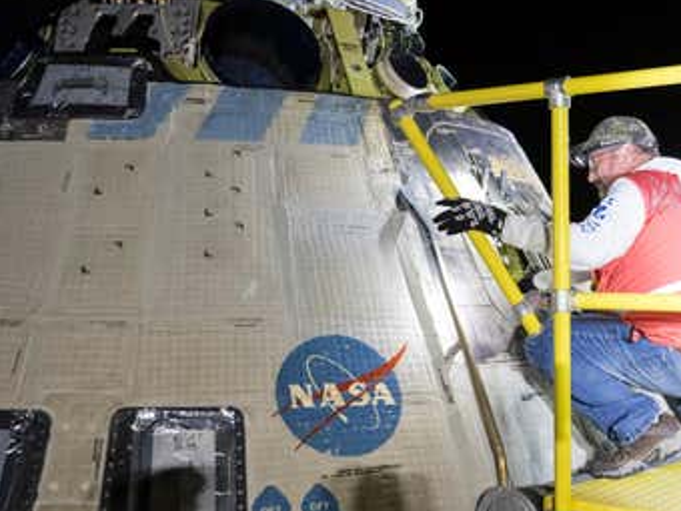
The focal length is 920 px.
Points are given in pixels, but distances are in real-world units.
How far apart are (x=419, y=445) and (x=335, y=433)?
0.32 m

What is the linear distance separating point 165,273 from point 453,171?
177cm

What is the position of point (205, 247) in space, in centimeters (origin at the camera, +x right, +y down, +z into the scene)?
(-54, -3, 384)

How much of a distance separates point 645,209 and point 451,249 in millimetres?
1278

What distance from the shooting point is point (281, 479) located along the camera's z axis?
3223 millimetres

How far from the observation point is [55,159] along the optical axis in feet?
13.7

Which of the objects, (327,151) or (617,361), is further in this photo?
(327,151)

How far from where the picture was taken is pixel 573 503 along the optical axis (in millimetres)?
2840

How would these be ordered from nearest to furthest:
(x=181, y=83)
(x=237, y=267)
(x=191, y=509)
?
(x=191, y=509), (x=237, y=267), (x=181, y=83)

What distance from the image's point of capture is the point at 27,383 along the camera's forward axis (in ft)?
11.2

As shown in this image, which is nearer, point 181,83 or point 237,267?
point 237,267

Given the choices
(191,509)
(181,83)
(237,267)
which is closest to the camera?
(191,509)

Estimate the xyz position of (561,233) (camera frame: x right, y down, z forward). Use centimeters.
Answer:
(71, -7, 290)

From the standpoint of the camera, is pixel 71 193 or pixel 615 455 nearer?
pixel 615 455

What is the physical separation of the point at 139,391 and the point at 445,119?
2.51 meters

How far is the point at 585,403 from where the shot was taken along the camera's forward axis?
3.41 meters

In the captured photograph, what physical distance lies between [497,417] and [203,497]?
1233 millimetres

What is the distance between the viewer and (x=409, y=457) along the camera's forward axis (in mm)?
3382

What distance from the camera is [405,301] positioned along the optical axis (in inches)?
153

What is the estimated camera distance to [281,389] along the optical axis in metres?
3.43

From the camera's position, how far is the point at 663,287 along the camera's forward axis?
10.5ft

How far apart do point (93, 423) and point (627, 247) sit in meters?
1.97

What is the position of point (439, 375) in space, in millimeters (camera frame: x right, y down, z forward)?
(401, 486, 3698)
